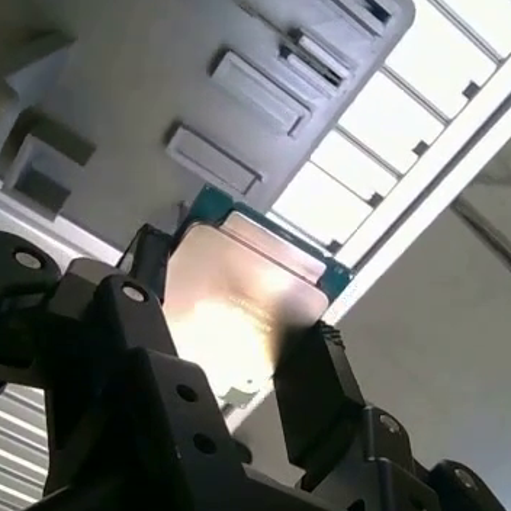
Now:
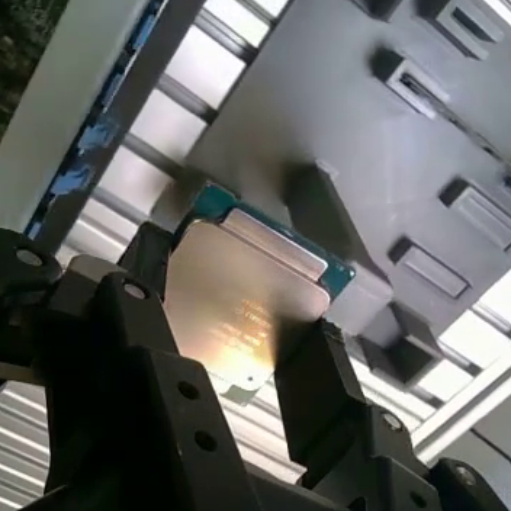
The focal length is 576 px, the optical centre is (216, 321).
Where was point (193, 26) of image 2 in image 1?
out of view
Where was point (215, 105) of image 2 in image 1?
out of view
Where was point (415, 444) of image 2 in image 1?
hidden
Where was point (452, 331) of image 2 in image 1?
hidden
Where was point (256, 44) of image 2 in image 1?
out of view
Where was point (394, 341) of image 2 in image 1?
hidden
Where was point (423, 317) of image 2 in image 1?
hidden
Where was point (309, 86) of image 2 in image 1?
out of view
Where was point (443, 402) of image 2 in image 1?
hidden
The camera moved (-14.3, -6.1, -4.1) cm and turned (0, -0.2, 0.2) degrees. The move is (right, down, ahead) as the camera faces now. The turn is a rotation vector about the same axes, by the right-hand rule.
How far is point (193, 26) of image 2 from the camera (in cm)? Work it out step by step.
In image 1: out of view, so can't triangulate
Estimated depth ≈ 30.9 cm
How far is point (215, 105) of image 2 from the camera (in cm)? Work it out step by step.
In image 1: out of view, so can't triangulate
Estimated depth ≈ 33.2 cm
